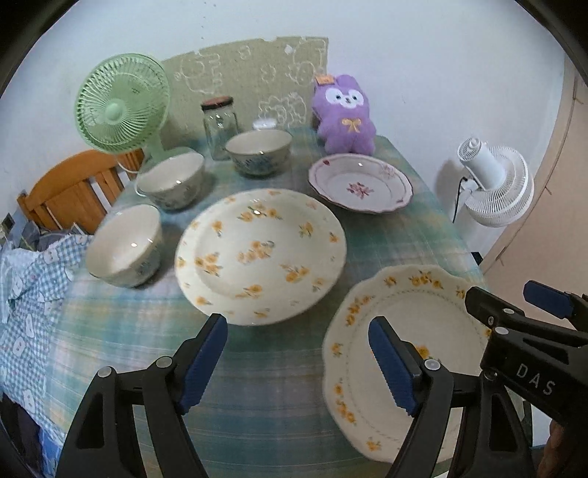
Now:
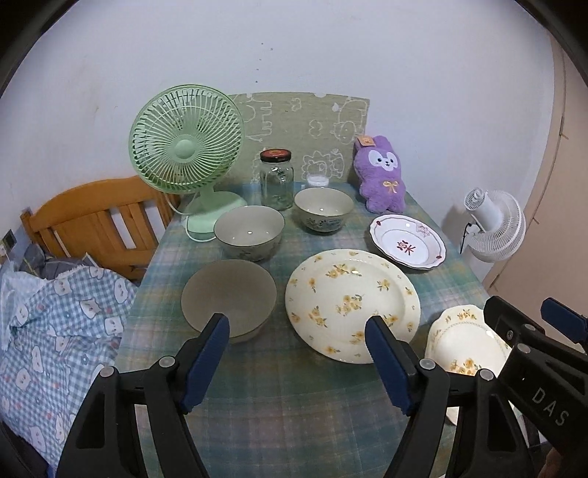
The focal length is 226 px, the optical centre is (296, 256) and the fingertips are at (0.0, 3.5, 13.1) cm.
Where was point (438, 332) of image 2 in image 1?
[370, 299]
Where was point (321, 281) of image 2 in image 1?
[230, 225]
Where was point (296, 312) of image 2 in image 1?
[184, 256]
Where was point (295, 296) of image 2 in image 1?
[190, 240]
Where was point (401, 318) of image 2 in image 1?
[313, 272]
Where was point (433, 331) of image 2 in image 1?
[357, 295]
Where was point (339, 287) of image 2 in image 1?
[250, 232]
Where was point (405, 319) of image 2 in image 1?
[317, 274]
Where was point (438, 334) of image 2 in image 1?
[368, 302]
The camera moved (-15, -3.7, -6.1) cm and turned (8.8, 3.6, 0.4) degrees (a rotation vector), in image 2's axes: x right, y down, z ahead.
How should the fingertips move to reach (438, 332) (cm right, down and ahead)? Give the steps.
Same point in image 1: (370, 299)
Lens distortion: too large to triangulate
Depth ~ 27.5 cm
Right of the camera ~ 21.2 cm
Down from the camera ~ 11.3 cm
Offset = (right, down, depth) - fingertips = (21.2, 11.3, 27.5) - (0.0, 3.5, 13.1) = (21.2, 7.8, 14.4) cm
Between the fingers? no
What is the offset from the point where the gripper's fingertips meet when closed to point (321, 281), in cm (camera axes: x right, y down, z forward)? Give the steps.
Same point in image 1: (230, 225)
Lens distortion: small
Corrected for the turn = (230, 225) rotated by (-8.8, -3.6, -0.4) degrees = (215, 260)
Parallax in x = 215 - 321 = -106 px
Pixels from centre = 215 - 296 = -81 px
Depth = (focal length * move right - pixels from centre * move ahead) / parallax = (226 * (-15) - (-81) * (-6.1)) / (-106) = (-3390 - 494.1) / (-106) = -3884.1 / (-106) = 36.6 cm
Right of the camera = (x - centre x) * depth / focal length = (321 - 296) * 36.6 / 226 = 4.0 cm
Down from the camera = (y - centre y) * depth / focal length = (281 - 256) * 36.6 / 226 = 4.0 cm
Offset = (right, down, depth) - fingertips = (4.0, 4.0, 36.6) - (0.0, 3.5, 13.1) = (4.0, 0.5, 23.5) cm
Between the fingers? no
